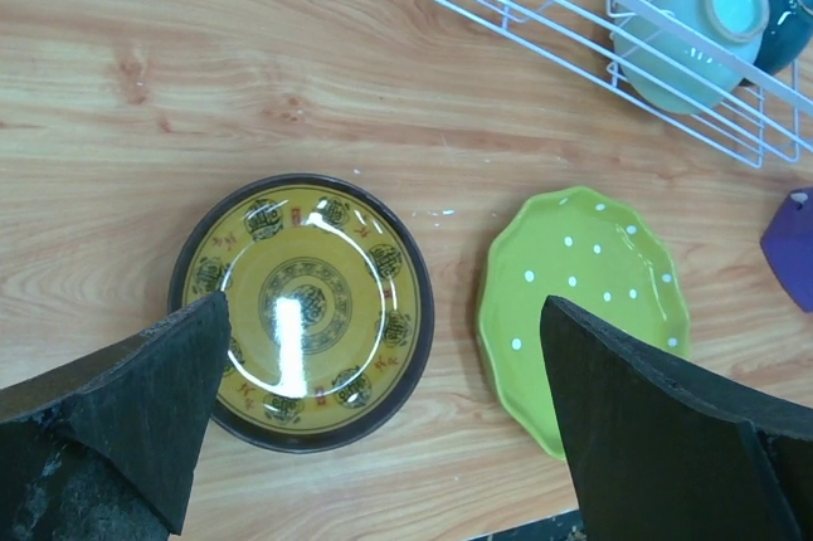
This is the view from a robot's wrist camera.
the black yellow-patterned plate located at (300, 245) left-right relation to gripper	left
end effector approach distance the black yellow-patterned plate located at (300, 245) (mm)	115
